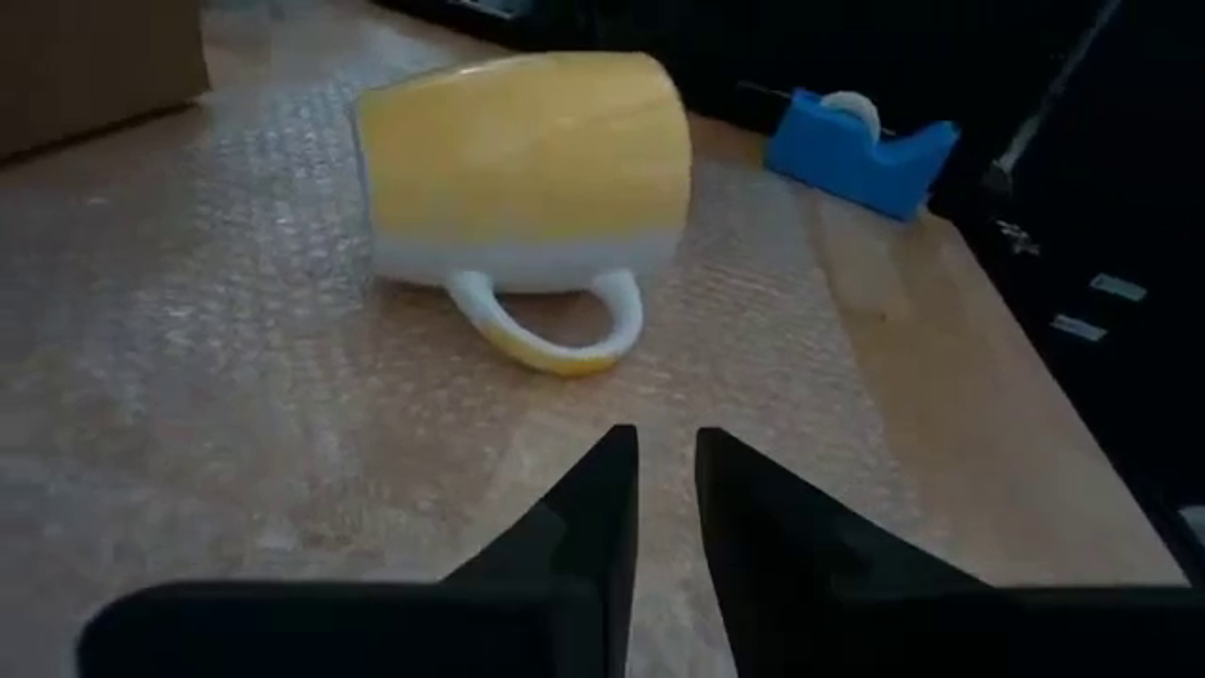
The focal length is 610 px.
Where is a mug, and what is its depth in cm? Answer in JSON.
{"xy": [524, 149], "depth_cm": 19.0}
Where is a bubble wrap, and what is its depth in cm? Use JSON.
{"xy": [273, 424], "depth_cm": 17.1}
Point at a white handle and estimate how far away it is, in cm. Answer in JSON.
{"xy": [567, 360], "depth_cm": 21.4}
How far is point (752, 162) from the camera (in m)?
0.45
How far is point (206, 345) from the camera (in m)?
0.19
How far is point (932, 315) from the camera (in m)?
0.33
